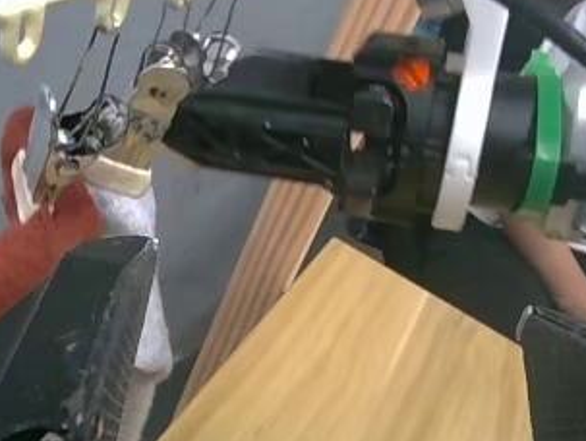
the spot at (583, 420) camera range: 85 mm
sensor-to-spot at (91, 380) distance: 66 mm
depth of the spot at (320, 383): 508 mm
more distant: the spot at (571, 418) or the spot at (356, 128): The spot at (356, 128)
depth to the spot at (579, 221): 262 mm
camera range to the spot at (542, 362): 98 mm
